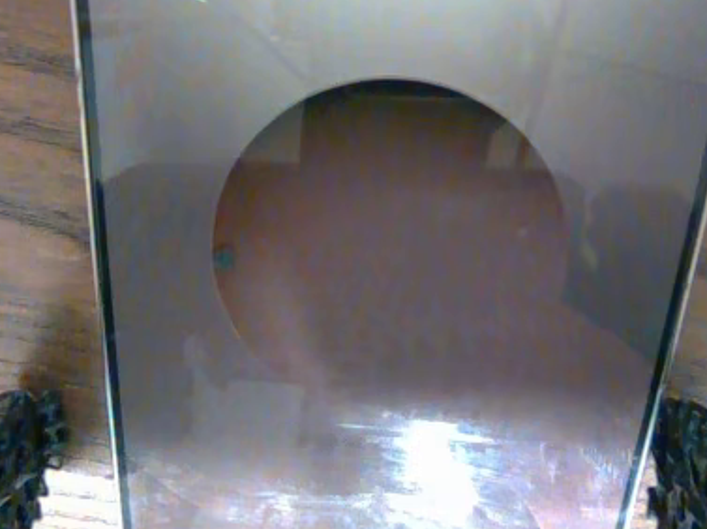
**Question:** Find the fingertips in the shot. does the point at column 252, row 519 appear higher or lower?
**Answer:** Lower

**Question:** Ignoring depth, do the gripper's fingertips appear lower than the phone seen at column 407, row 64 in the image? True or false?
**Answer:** True

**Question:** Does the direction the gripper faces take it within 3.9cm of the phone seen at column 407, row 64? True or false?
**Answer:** False

